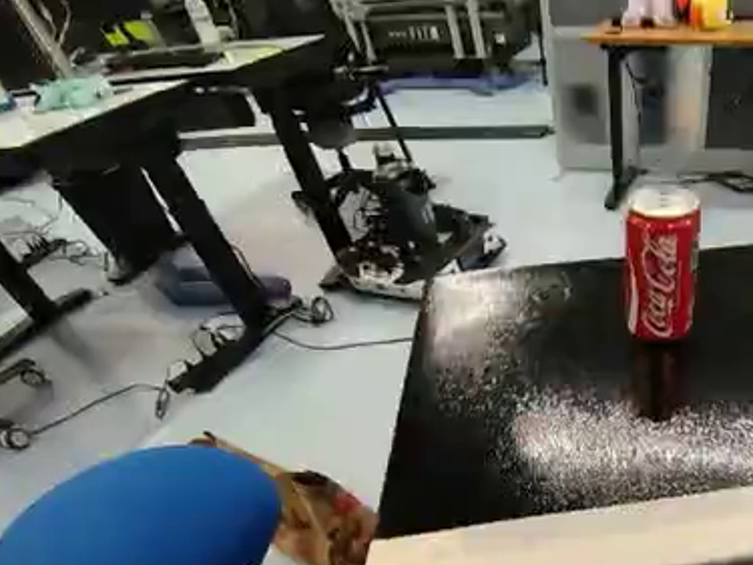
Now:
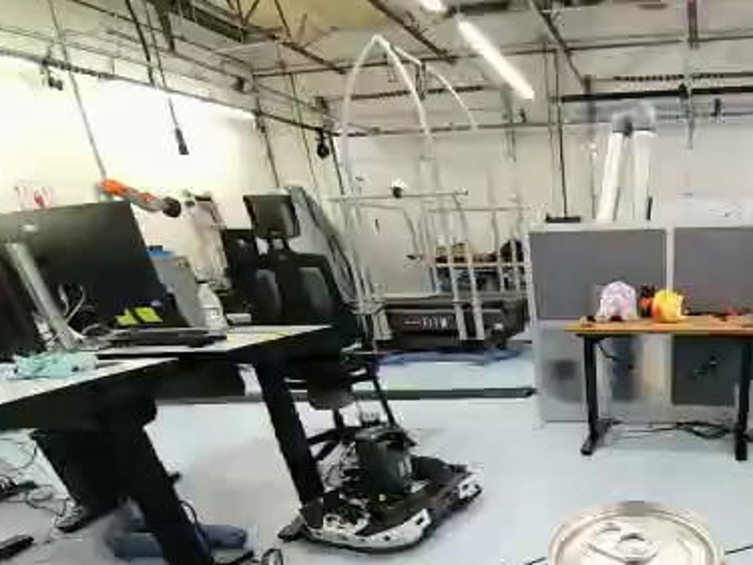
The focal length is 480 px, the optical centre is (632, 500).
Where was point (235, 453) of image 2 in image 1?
[253, 200]
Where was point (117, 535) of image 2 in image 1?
[169, 285]
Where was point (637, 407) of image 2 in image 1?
[666, 151]
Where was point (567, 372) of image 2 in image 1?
[587, 103]
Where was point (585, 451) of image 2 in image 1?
[608, 205]
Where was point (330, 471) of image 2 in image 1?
[353, 218]
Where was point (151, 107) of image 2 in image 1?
out of view
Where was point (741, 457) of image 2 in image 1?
out of view
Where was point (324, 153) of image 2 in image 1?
out of view
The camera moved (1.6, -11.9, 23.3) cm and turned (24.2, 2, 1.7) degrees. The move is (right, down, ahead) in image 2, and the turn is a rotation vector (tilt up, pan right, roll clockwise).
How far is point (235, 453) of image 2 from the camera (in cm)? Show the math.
Match in image 1: (253, 200)
Lens distortion: too large to triangulate
Depth ≈ 283.7 cm
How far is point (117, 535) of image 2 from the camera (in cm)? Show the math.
Match in image 1: (169, 285)
Lens distortion: too large to triangulate
Depth ≈ 185.8 cm
